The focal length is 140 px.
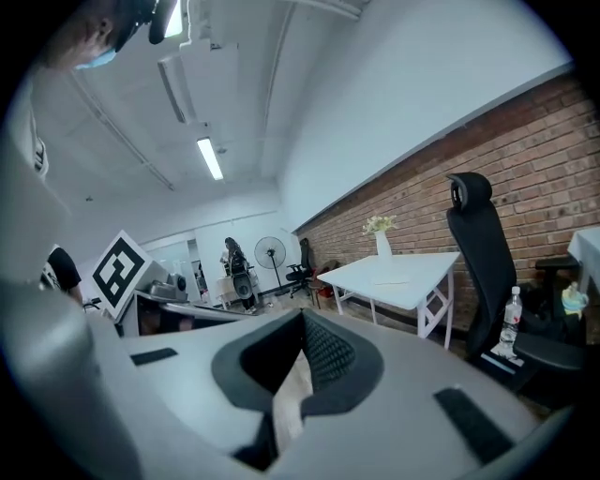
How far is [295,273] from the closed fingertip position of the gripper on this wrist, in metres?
2.881

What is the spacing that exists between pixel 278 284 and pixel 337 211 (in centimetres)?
244.4

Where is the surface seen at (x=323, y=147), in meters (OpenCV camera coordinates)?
(0.260, -1.089, 1.514)

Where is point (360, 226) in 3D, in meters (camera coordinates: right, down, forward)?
(0.648, -0.135, 1.503)

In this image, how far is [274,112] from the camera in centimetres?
177.5

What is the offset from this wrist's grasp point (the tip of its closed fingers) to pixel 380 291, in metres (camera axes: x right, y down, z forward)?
(0.327, 0.163, 0.412)

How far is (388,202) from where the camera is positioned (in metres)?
1.098

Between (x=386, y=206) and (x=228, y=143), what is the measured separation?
2.880 meters

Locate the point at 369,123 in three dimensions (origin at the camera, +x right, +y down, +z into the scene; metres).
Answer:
(0.534, -0.912, 0.871)

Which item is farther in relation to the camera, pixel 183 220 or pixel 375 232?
pixel 183 220

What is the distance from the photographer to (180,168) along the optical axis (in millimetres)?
2475

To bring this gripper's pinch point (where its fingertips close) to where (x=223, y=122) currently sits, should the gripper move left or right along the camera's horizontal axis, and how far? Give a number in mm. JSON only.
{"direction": "left", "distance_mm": 1267}

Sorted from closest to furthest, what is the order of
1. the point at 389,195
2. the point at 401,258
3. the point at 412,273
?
the point at 412,273 → the point at 401,258 → the point at 389,195

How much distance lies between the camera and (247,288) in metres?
2.349

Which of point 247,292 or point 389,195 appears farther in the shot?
point 247,292

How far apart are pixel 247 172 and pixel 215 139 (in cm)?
138.3

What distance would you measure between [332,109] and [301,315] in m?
1.808

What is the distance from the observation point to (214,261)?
10.515 feet

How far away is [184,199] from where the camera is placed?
3176 mm

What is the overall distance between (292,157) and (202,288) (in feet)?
14.906

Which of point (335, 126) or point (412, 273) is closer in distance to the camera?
point (412, 273)

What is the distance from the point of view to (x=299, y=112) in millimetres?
1750

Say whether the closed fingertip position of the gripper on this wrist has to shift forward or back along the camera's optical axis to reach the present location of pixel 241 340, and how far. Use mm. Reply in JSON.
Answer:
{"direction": "back", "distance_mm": 49}

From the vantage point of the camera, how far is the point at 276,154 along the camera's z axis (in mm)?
2879

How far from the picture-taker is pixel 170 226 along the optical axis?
3012 mm

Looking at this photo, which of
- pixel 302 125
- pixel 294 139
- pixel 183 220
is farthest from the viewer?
pixel 183 220

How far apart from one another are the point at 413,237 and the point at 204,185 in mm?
4581
